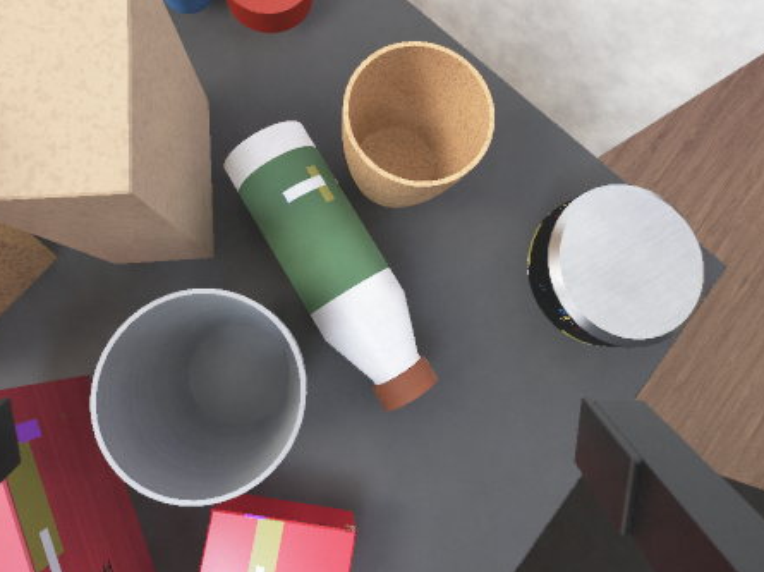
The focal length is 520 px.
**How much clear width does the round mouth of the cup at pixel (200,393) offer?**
67mm

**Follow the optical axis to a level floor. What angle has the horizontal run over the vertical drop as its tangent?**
9 degrees

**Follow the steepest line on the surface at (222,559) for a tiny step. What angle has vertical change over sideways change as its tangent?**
0 degrees

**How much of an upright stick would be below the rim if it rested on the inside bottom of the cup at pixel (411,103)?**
71mm

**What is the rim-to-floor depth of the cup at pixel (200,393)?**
94mm

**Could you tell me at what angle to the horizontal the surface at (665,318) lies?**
0 degrees

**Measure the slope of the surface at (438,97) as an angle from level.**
84 degrees

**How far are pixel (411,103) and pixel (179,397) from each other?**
190mm

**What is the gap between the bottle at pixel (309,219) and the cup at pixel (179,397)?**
15mm

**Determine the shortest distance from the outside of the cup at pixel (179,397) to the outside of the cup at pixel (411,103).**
73mm

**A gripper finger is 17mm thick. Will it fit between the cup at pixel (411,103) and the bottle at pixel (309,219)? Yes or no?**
no

